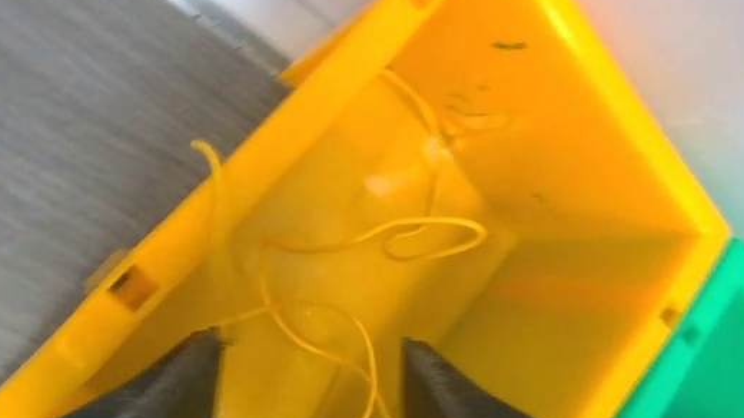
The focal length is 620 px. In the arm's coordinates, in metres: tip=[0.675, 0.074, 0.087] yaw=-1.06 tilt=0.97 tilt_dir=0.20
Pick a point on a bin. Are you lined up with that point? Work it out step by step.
Bin: pixel (465, 113)
Where the gripper would land if lowered straight down: (239, 334)
Gap right in the image ≈ 0.066 m
Gap up in the image ≈ 0.073 m
Image right, in the arm's axes = (cos(yaw), sin(yaw)) = (cos(-1.06), sin(-1.06)) = (0.489, -0.872)
Image up, in the arm's axes = (-sin(yaw), cos(yaw)) = (0.872, 0.489)
Move = gap right × image right + gap up × image up = 0.066 × (0.489, -0.872) + 0.073 × (0.872, 0.489) = (0.096, -0.022) m
Target = tip + move = (0.675, 0.074) + (0.096, -0.022) = (0.771, 0.052) m
Length of the move = √(0.096² + (-0.022)²) = 0.098 m
Lined up (within 0.02 m)? 0.098 ≥ 0.02, so no
